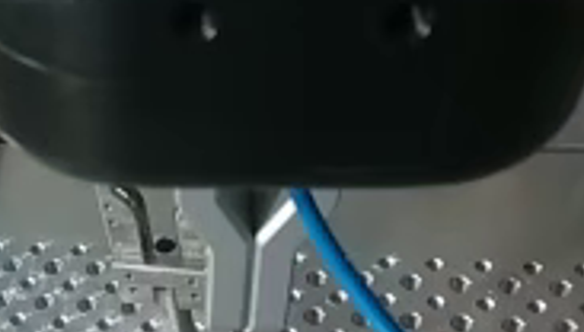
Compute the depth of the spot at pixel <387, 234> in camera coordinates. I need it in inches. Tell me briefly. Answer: The distance from the camera to the spot at pixel <387, 234> is 17.3 inches.
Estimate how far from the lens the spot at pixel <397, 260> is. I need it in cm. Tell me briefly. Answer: The spot at pixel <397, 260> is at a depth of 43.1 centimetres.
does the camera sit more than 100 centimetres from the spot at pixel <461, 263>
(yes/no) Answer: No
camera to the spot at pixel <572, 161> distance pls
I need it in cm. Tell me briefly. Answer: From the viewpoint of this photo, the spot at pixel <572, 161> is 46.6 centimetres away.
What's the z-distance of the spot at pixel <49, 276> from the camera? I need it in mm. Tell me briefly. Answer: In this image, the depth of the spot at pixel <49, 276> is roughly 429 millimetres.
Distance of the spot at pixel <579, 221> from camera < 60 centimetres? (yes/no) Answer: Yes
